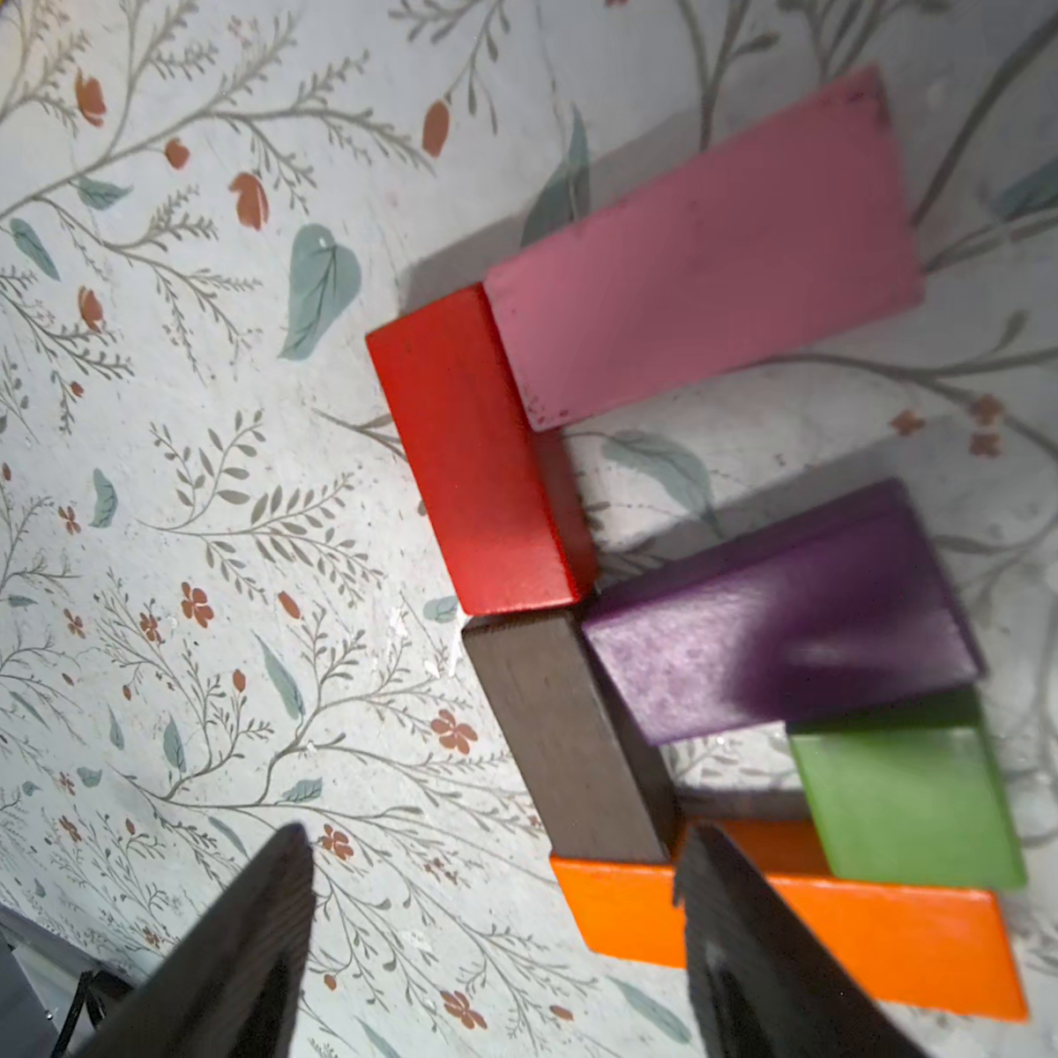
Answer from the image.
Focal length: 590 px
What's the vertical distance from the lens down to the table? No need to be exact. 11 centimeters
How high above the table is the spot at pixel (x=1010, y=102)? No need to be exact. 0 centimeters
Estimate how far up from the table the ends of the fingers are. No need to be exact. 5 centimeters
